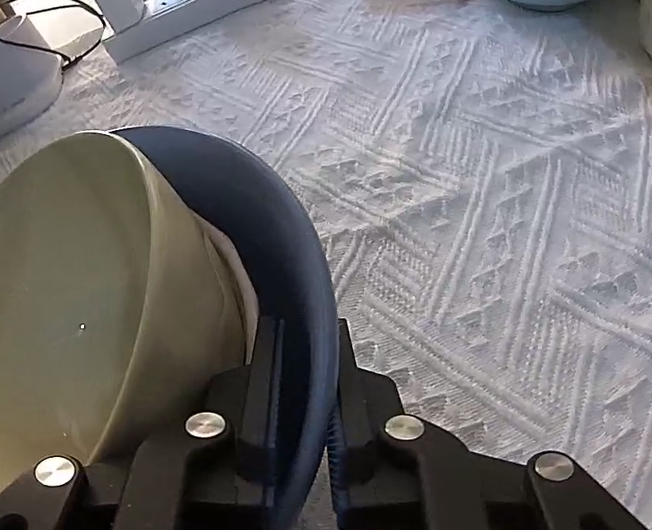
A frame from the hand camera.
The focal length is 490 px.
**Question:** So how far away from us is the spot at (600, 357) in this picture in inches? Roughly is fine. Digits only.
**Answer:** 6

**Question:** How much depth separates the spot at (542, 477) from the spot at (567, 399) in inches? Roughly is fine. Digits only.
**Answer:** 3

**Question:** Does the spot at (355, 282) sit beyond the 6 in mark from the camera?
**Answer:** Yes.

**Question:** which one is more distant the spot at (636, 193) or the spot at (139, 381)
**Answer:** spot at (636, 193)

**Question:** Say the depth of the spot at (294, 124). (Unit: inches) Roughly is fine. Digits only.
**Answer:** 10

